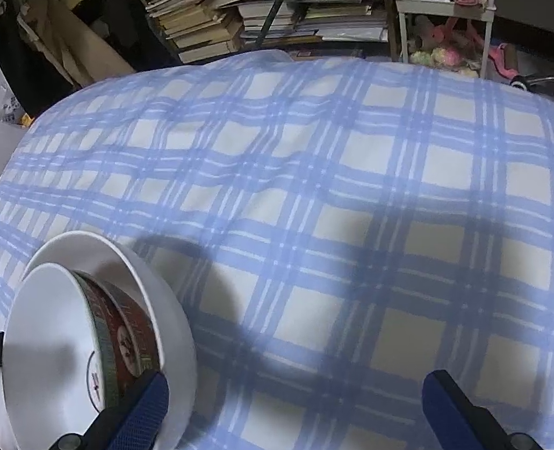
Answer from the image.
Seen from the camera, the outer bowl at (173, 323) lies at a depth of 0.14 m.
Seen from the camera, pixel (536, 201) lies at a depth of 0.14 m.
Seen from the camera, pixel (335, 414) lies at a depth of 0.13 m.
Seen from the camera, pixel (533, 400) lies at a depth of 0.10 m.
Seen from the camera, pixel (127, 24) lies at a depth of 0.88 m.
